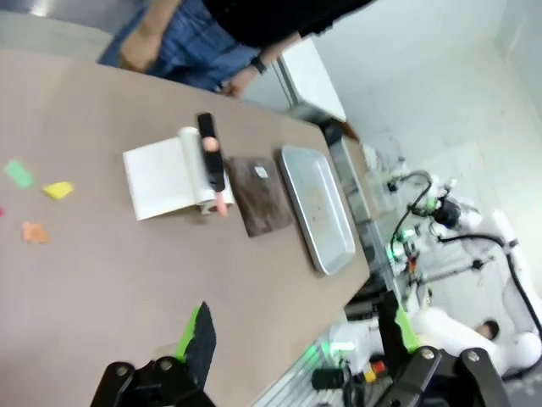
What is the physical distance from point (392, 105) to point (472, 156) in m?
1.178

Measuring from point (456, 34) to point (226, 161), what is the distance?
3332mm

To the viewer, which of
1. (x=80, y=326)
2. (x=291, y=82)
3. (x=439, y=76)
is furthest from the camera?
(x=439, y=76)

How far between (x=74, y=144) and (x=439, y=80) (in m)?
3.877

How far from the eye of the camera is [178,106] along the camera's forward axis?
539mm

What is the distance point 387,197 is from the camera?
2.134 m

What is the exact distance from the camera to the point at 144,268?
1.258ft

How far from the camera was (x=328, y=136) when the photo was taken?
359.1cm

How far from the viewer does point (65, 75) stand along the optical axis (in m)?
0.348

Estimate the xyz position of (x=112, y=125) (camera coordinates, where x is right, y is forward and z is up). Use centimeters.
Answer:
(-23.6, 40.4, 12.3)

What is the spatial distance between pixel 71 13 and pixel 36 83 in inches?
62.22

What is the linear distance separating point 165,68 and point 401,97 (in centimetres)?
348.2

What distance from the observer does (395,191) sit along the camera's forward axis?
211.0 cm

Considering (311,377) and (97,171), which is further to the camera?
(311,377)

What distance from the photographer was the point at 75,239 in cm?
31.5

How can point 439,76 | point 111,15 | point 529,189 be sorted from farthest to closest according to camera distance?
point 439,76 > point 529,189 > point 111,15

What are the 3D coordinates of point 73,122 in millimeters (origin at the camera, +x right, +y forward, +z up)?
(-270, 349, 117)

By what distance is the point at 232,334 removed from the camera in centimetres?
46.8

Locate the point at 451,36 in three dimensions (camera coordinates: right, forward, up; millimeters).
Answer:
(1960, 2560, 1854)

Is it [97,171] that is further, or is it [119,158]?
[119,158]

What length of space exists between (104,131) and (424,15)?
9.988ft

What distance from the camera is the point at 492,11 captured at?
2024 mm
